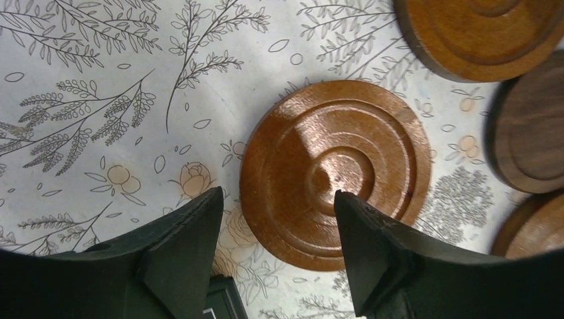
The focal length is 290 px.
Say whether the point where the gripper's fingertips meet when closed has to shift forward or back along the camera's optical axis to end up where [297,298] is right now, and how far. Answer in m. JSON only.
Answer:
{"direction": "forward", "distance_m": 0.033}

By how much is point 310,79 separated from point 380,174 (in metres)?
0.066

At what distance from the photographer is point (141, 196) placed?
0.151 m

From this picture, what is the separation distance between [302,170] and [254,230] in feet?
0.139

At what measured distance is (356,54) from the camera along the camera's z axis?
15.2cm

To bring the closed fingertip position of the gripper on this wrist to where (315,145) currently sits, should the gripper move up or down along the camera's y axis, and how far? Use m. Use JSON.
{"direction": "up", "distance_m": 0.028}

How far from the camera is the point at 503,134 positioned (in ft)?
0.562

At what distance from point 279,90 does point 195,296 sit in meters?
0.103

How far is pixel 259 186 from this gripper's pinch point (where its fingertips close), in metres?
0.012

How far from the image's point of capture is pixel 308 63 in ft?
0.490

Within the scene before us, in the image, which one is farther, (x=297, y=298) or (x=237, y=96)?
(x=297, y=298)

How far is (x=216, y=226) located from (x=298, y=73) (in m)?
0.088

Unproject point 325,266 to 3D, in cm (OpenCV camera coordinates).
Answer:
(2.5, 6.1, 16.9)

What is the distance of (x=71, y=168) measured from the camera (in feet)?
0.467

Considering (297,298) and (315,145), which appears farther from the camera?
(297,298)

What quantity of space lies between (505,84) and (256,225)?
17.0 centimetres

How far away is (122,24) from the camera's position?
13.1cm

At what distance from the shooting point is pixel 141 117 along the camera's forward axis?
0.466ft

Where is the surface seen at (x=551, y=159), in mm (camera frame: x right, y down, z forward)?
(172, -2, 182)

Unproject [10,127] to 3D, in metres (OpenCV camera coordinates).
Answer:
(-0.129, -0.017, 0.134)

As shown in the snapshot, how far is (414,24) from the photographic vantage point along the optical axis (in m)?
0.143

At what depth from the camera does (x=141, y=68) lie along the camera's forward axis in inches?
5.40

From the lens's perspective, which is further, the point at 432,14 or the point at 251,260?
the point at 251,260

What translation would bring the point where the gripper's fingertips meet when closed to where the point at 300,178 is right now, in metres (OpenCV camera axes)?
(0.012, -0.010, 0.006)

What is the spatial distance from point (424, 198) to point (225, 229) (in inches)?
4.66
